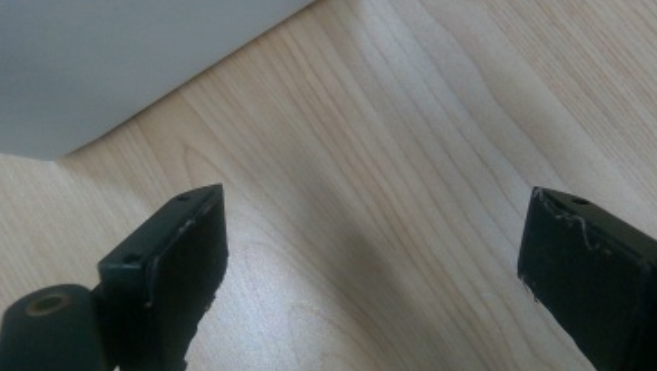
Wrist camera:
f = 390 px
Operator: Could you work out the distance between the spot at pixel x=380, y=158 and the spot at pixel x=238, y=122?
1. 4.0 cm
2. 8.8 cm
3. 13.0 cm
4. 5.9 cm
Robot: 4
Operator: Estimate depth: the spot at pixel x=238, y=122.
1. 8.7 cm
2. 4.8 cm
3. 16.0 cm
Robot: 3
Operator: Range to the spot at pixel x=380, y=158?
1. 7.5 cm
2. 31.5 cm
3. 15.4 cm
4. 64.5 cm
Robot: 3
Operator: So how far away from us is the spot at pixel x=648, y=31 in this picture?
1. 50.7 cm
2. 22.8 cm
3. 34.0 cm
4. 15.3 cm
Robot: 4
Operator: What's the straight distance from the spot at pixel x=263, y=138 over to the spot at pixel x=648, y=31?
1. 15.8 cm
2. 8.0 cm
3. 4.1 cm
4. 2.1 cm
Robot: 1
